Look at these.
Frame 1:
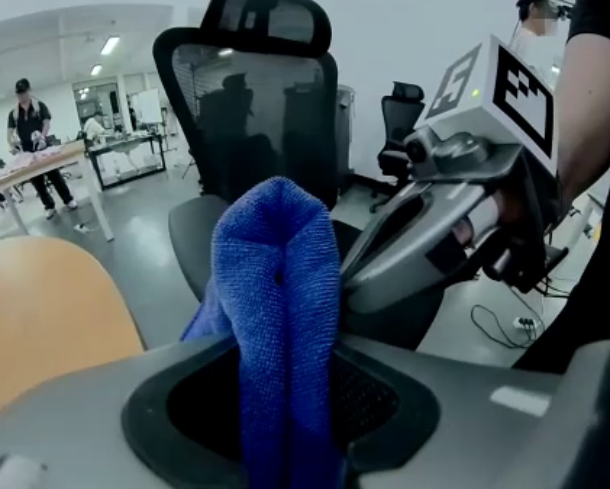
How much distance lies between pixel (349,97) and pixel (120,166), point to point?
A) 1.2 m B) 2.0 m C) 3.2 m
C
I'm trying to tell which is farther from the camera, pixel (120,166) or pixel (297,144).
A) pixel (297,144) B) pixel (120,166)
B
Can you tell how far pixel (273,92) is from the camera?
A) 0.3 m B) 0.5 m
B
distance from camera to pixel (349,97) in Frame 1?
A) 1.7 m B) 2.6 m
A
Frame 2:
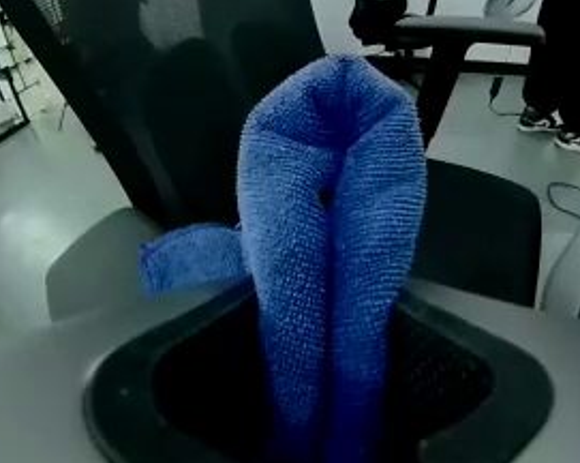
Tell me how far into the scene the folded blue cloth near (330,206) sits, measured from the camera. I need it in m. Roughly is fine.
0.1 m.
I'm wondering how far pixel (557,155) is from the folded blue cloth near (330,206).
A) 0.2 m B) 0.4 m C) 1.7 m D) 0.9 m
C
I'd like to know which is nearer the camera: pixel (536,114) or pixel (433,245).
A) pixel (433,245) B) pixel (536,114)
A
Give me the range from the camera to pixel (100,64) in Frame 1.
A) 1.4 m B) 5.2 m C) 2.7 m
C
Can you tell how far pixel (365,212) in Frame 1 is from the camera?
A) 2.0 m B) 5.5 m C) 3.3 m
A
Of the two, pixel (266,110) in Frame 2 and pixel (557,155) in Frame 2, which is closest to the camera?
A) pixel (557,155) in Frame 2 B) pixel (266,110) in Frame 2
B
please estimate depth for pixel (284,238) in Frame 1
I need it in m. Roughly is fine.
0.1 m.
